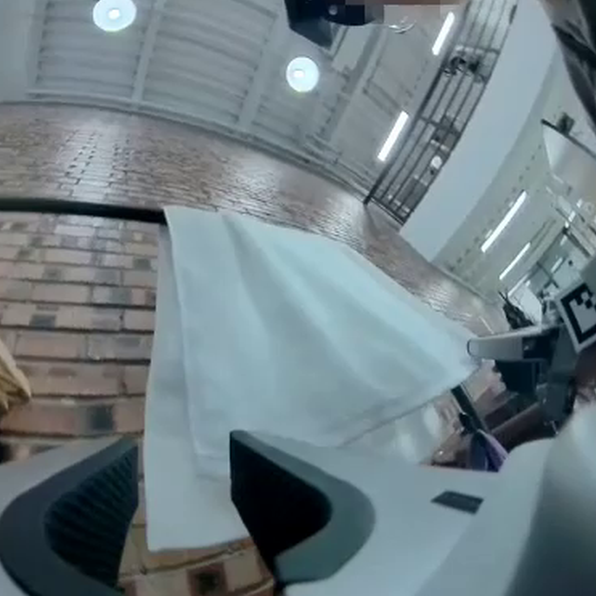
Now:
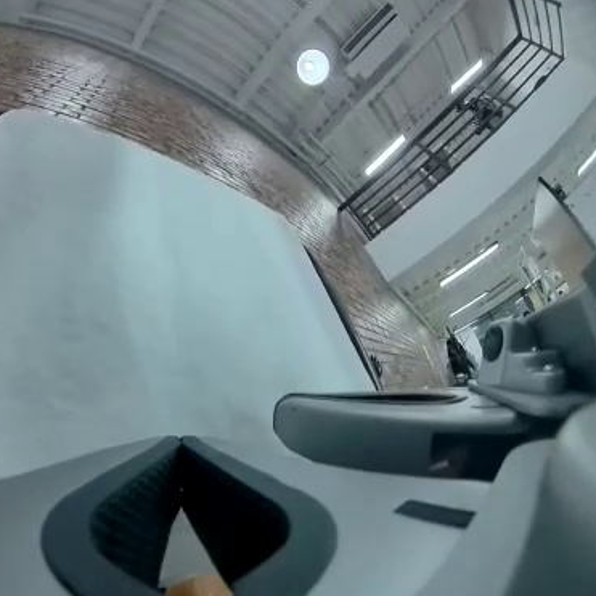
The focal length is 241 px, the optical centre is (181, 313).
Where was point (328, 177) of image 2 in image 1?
[345, 173]
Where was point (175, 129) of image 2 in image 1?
[204, 172]
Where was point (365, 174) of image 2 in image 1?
[379, 160]
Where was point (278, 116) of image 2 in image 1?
[282, 129]
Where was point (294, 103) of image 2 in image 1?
[294, 112]
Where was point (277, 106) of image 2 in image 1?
[278, 120]
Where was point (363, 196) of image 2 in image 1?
[385, 184]
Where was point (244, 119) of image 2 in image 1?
[252, 141]
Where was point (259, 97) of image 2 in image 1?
[260, 116]
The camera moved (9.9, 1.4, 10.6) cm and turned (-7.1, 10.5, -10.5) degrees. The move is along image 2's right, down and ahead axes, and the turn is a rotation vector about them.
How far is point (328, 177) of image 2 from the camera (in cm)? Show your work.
In image 1: (345, 173)
Lens distortion: too large to triangulate
Estimated depth: about 435.7 cm
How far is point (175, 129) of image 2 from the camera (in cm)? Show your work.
In image 1: (204, 172)
Lens distortion: too large to triangulate
Estimated depth: about 110.3 cm
